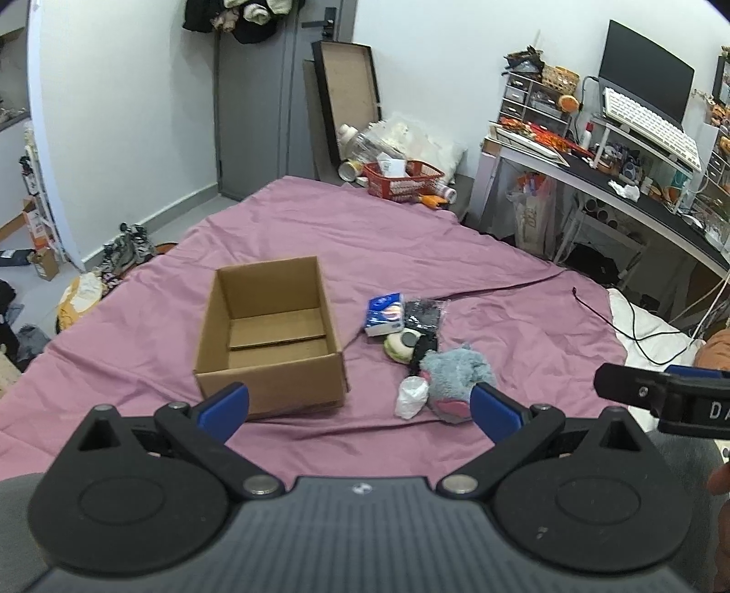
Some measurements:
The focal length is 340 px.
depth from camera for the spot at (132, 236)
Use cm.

~124.6 centimeters

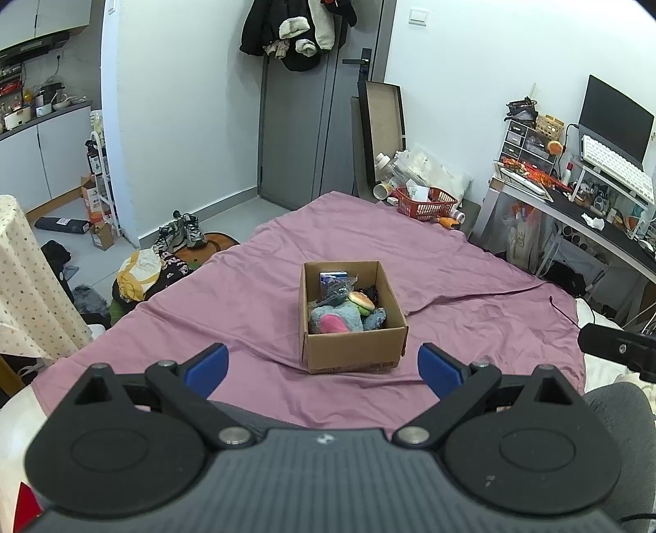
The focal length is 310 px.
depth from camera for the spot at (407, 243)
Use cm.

~84.3 centimeters

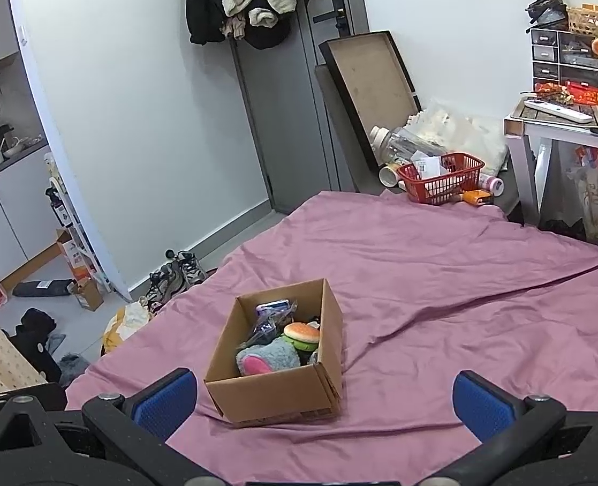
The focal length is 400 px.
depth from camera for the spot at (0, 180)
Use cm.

~206.2 centimeters

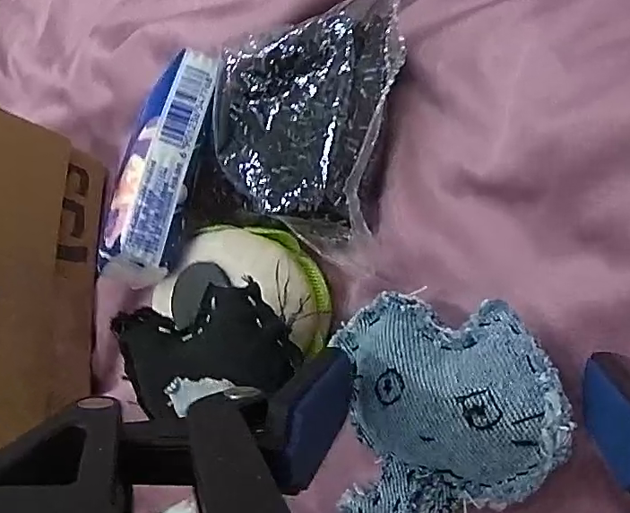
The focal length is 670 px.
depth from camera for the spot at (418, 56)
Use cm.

~19.5 centimeters

